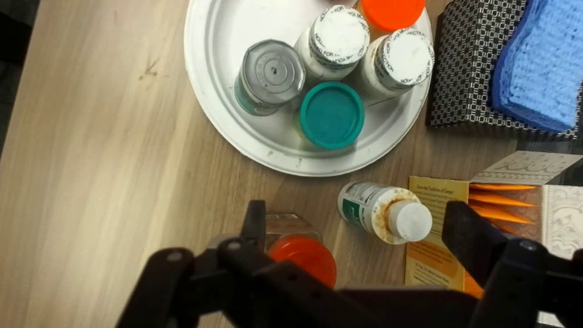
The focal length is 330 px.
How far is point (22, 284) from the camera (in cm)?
26.3
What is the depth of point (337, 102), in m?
0.25
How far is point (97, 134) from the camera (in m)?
0.27
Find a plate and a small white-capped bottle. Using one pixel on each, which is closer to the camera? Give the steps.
Plate: at (219, 110), depth ≈ 26.9 cm
Small white-capped bottle: at (378, 211), depth ≈ 23.7 cm
Compare the depths: 23.7 < 26.9
Closer: small white-capped bottle
